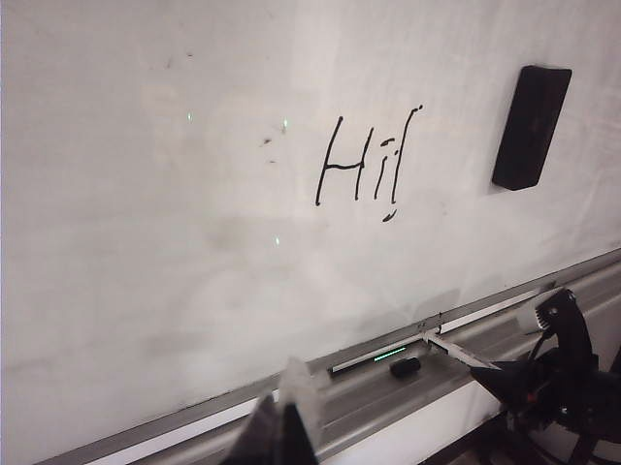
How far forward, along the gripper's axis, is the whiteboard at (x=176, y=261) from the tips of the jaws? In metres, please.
Approx. 0.196 m.
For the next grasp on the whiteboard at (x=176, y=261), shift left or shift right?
Left.
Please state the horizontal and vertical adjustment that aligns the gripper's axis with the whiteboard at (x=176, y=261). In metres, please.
0.093 m left / 0.088 m down.
